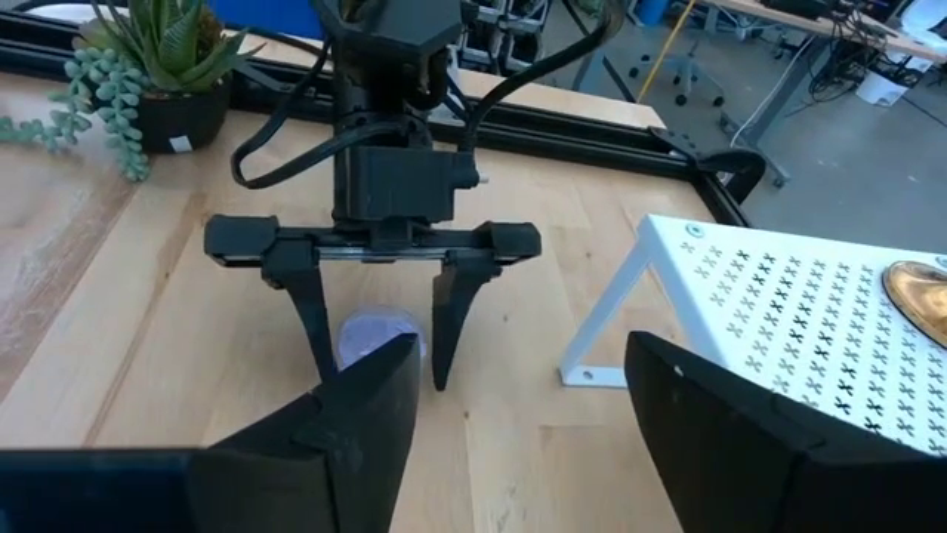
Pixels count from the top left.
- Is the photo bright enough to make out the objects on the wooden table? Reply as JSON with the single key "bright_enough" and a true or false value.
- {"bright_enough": true}
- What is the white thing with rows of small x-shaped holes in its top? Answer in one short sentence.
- It is a white metal shelf or rack standing on legs.
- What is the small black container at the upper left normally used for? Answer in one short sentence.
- It is a pot used for holding plants.
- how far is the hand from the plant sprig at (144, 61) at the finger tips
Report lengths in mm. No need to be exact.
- 352 mm
